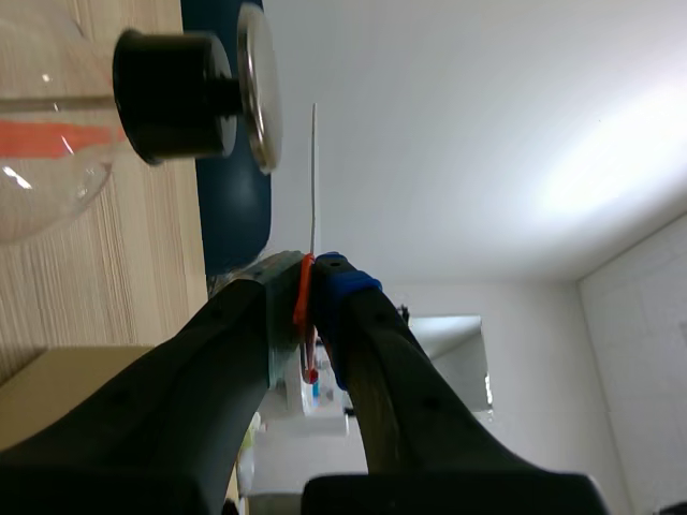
Which of these two is further from the camera: pixel 527,293, the plate @ 259,87? pixel 527,293
Give me the range from the camera to pixel 506,196. roughly 5.8 feet
How far away does pixel 514,194 sit from the point where this was shot? roughly 5.8 feet
